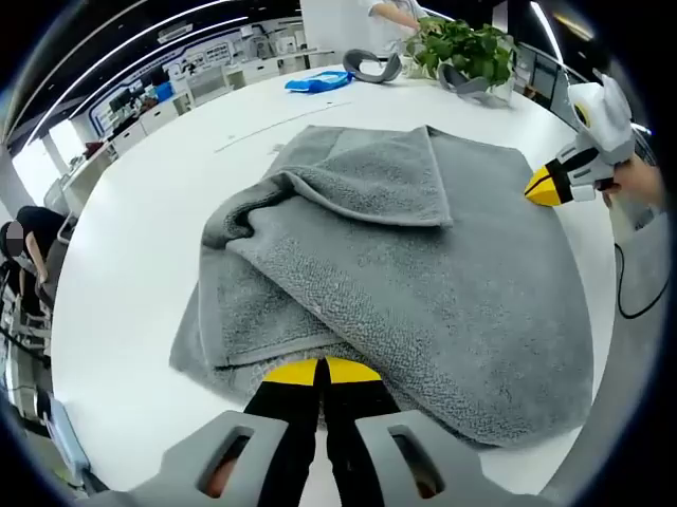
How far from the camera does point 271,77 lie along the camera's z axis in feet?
6.181

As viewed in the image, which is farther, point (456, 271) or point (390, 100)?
point (390, 100)

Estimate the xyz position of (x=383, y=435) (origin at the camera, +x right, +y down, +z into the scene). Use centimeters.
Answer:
(1.6, 5.2, 4.9)

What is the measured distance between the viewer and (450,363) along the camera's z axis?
0.327 ft

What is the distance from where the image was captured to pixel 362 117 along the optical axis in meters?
0.310

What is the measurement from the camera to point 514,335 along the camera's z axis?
101 millimetres

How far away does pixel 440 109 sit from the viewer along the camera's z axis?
0.343 metres

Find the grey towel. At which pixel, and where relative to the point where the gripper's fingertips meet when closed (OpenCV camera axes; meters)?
(403, 264), offset (0.050, -0.046, 0.014)

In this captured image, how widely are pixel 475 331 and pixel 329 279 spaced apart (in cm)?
9.6

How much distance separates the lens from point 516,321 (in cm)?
10.6

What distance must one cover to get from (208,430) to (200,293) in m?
0.105

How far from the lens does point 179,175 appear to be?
27.5cm

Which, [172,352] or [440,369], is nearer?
[440,369]

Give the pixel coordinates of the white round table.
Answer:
[136,212]

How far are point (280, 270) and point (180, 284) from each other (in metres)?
0.109

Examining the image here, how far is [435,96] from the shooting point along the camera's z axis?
40.5 centimetres

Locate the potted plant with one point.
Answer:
[460,42]

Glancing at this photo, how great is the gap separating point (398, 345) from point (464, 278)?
6.8 cm

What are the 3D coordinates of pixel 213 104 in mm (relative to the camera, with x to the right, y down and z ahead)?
(-412, -543, 572)

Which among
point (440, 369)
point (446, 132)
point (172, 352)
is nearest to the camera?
point (440, 369)
